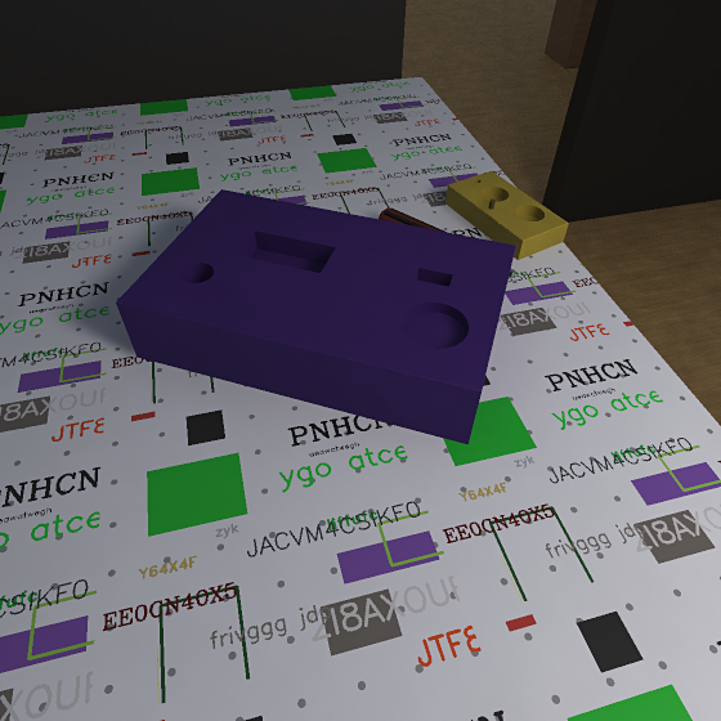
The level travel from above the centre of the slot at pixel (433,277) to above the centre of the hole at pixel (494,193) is 16.2 cm.
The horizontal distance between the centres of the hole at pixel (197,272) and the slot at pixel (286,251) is 5.8 cm.
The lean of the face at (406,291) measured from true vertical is 90°.
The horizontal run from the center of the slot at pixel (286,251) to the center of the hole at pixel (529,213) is 20.7 cm.
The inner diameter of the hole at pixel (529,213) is 2.4 cm.
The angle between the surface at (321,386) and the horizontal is 90°.
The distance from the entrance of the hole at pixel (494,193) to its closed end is 0.9 cm.
